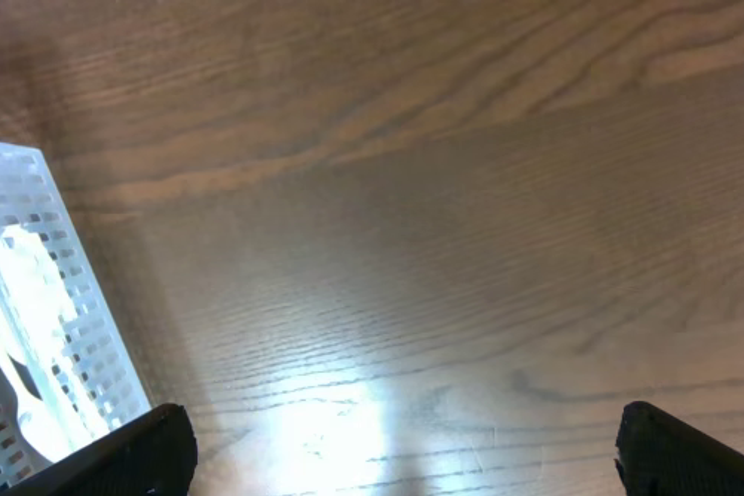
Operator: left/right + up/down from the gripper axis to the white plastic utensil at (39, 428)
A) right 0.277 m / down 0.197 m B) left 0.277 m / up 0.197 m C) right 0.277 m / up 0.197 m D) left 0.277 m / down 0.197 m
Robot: D
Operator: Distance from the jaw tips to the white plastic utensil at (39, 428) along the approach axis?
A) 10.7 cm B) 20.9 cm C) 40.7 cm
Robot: B
